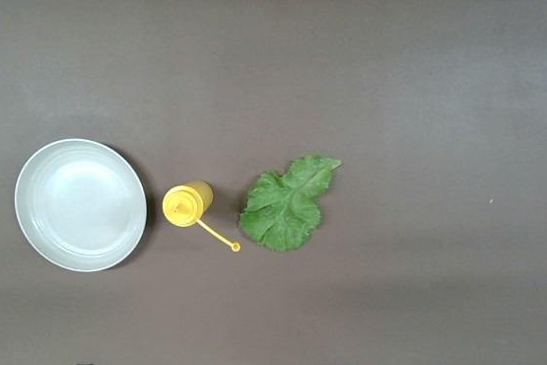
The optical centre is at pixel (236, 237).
**Using the camera axes x right, y down, z forward, what are the x, y, z coordinates of the leaf in millimeters?**
(67, -33, 578)

**What is the 3D position of the yellow bottle relative to the camera, given as x, y, z in millimeters with axes x right, y down, z forward?**
(-56, -40, 435)

